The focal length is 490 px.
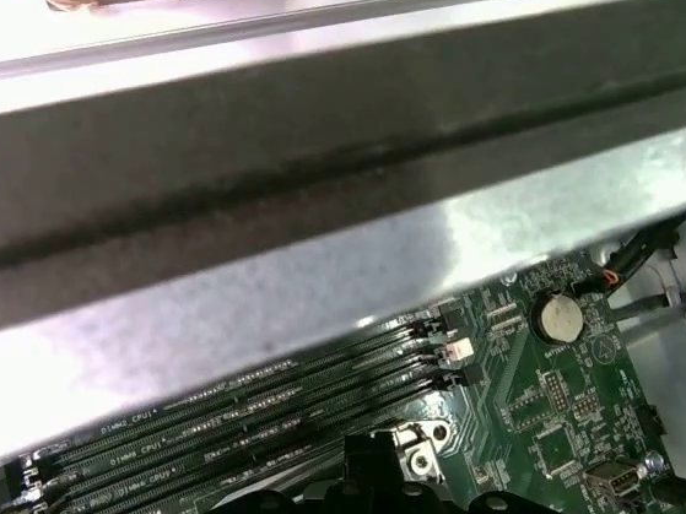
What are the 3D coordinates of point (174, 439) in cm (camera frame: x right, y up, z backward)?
(-5.6, -6.1, -16.0)

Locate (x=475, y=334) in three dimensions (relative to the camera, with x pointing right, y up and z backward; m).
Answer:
(0.053, -0.031, -0.195)

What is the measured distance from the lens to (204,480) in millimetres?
160

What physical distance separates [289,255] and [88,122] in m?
0.014

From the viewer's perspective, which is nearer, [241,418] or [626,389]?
[241,418]

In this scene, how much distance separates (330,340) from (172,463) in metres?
0.153

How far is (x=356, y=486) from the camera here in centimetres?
11.0

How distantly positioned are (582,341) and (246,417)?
0.469 ft

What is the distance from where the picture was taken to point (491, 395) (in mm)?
192

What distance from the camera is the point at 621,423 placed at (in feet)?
0.669

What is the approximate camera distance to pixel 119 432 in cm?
15.6

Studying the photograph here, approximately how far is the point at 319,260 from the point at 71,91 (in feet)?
0.688

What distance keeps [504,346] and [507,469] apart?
47mm

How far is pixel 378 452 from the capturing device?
13.1 centimetres

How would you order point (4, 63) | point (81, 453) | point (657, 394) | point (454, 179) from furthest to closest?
1. point (657, 394)
2. point (4, 63)
3. point (81, 453)
4. point (454, 179)

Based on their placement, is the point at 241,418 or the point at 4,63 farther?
the point at 4,63

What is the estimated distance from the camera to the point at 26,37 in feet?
0.643

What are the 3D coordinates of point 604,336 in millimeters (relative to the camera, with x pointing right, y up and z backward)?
(113, -35, -210)

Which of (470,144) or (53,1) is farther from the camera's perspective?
(53,1)

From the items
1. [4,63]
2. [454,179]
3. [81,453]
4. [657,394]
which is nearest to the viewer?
[454,179]

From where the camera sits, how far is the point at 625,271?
227 mm

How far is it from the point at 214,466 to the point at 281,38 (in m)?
0.184

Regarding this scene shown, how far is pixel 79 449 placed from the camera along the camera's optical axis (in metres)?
0.152
